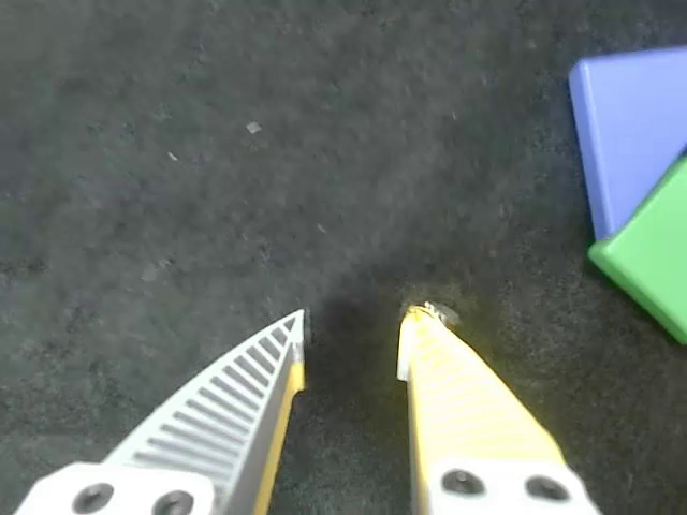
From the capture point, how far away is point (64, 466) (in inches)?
5.40

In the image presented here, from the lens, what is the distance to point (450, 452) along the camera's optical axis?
82 millimetres

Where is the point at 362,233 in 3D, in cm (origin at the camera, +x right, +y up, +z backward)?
(0.8, 0.5, -13.4)

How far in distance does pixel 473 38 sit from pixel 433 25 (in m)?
0.012

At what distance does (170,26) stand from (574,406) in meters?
0.151

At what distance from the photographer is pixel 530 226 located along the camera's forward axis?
0.431 ft

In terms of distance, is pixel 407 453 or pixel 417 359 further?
pixel 407 453

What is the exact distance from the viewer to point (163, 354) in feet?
0.448

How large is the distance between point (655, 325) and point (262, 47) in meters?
0.130

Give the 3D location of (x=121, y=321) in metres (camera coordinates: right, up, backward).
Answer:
(-0.059, -0.020, -0.137)

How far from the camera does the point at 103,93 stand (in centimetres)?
13.8

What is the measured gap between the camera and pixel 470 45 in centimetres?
13.3

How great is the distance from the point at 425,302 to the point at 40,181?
113 mm

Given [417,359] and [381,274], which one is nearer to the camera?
[417,359]

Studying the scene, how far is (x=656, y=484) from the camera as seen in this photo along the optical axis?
5.08 inches

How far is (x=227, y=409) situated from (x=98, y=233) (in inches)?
2.90

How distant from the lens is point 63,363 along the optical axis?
13.8 centimetres

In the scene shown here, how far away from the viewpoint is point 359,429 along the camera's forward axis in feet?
0.439

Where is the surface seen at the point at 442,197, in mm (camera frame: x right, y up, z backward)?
(30, 15, -133)

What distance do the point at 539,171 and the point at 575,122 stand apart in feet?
0.050

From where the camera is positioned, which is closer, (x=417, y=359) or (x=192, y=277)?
(x=417, y=359)
